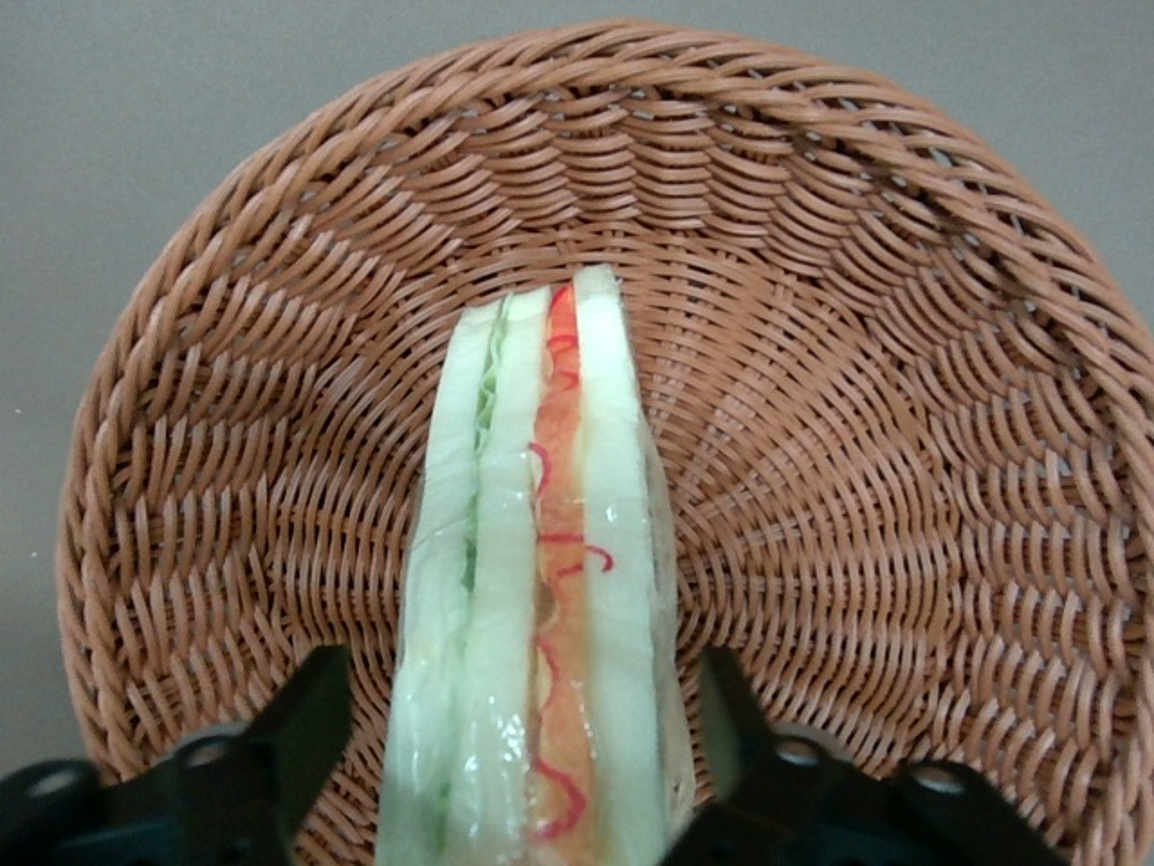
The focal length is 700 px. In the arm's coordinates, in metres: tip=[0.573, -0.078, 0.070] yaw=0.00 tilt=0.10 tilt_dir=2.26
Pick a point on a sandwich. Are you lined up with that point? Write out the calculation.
Sandwich: at (543, 598)
Going straight down, the gripper lands at: (530, 666)
Gap right in the image ≈ 0.006 m
Gap up in the image ≈ 0.025 m
Image right, in the arm's axes = (cos(yaw), sin(yaw)) = (cos(0.00), sin(0.00)) = (1.000, 0.000)
Image up, in the arm's axes = (-sin(yaw), cos(yaw)) = (0.000, 1.000)
Move = gap right × image right + gap up × image up = 0.006 × (1.000, 0.000) + 0.025 × (0.000, 1.000) = (0.006, 0.025) m
New position = tip + move = (0.573, -0.078) + (0.006, 0.025) = (0.579, -0.053) m
Length of the move = √(0.006² + 0.025²) = 0.026 m
Lined up (within 0.02 m)? 0.026 ≥ 0.02, so no
